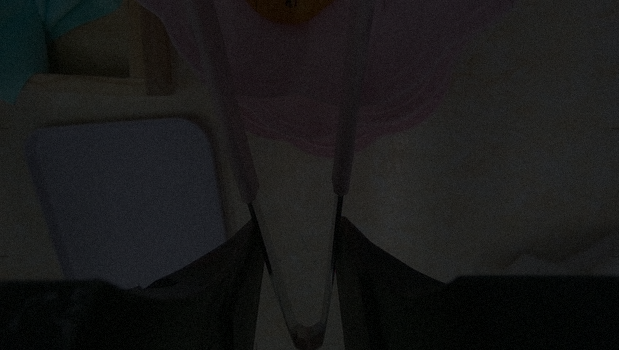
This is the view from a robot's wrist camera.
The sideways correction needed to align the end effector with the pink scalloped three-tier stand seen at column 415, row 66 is 0.041 meters right.
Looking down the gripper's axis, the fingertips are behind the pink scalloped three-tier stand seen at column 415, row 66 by 0.020 meters.
